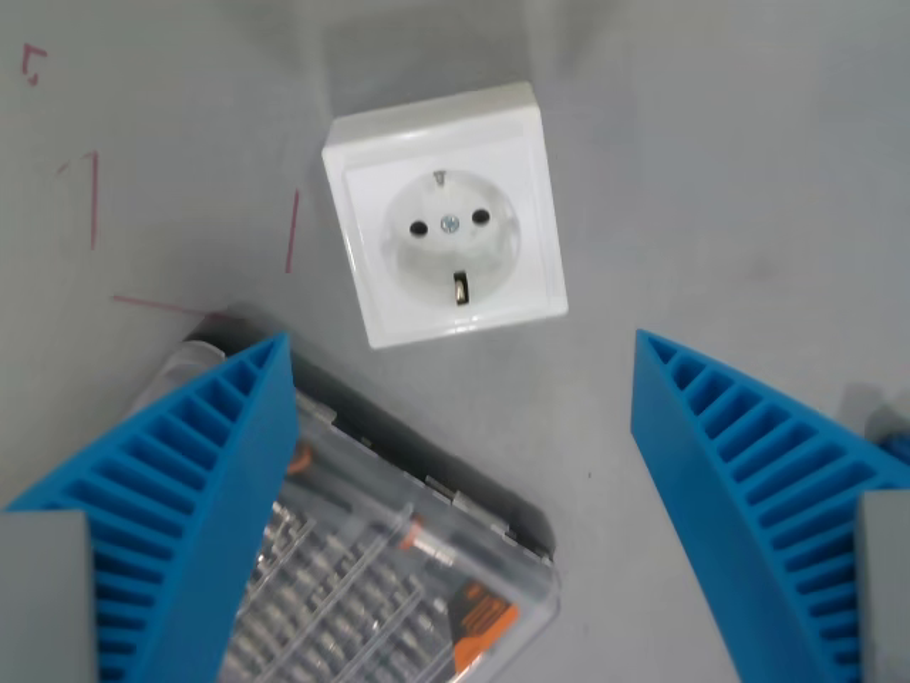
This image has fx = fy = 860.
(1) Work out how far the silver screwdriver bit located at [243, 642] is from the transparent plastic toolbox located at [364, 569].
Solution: 2.4 in
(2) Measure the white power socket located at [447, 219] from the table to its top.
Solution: 1.9 in
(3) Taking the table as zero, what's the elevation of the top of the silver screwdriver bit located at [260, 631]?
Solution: 0.9 in
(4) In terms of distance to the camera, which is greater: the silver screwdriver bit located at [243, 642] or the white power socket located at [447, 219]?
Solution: the silver screwdriver bit
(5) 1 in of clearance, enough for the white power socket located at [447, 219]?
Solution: no
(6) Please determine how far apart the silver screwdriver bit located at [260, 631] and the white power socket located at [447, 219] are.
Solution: 7.2 in
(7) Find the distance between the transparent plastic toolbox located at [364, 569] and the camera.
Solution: 12.8 in
